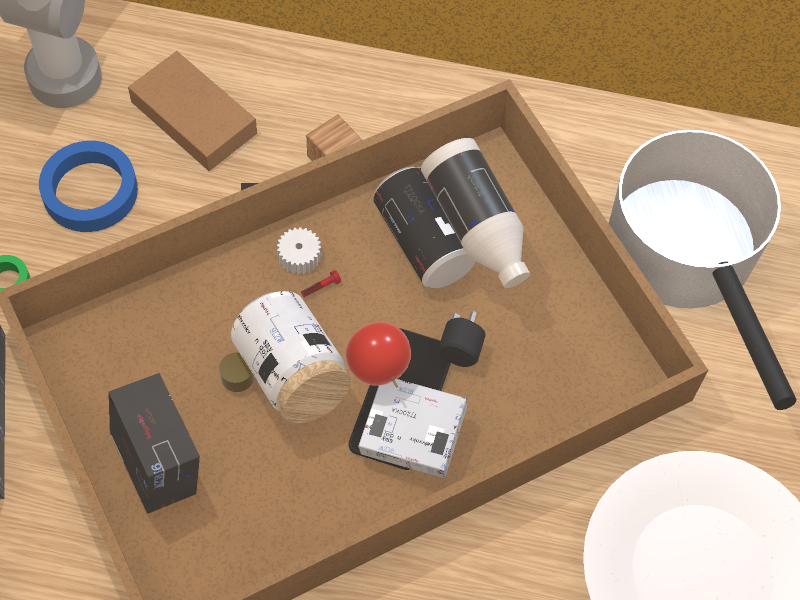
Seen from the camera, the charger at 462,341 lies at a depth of 1.4 m.
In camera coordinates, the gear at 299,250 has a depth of 1.5 m.
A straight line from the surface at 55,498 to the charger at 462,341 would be 0.4 m long.
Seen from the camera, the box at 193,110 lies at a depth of 1.6 m.
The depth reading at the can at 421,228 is 1.5 m.
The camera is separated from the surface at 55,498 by 1.4 m.
